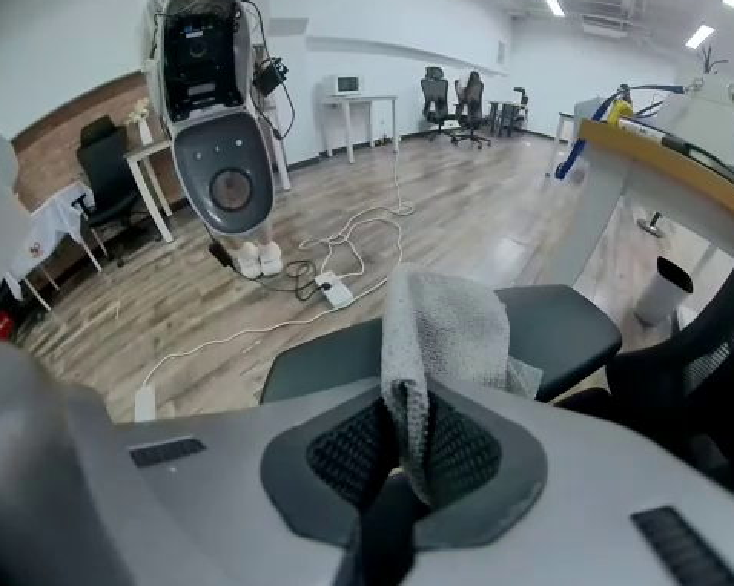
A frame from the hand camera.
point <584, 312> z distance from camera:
0.12 metres
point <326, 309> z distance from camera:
1.01 metres
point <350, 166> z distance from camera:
2.41 metres
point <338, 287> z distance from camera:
1.06 metres
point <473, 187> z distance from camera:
1.79 metres
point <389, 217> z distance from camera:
1.51 metres
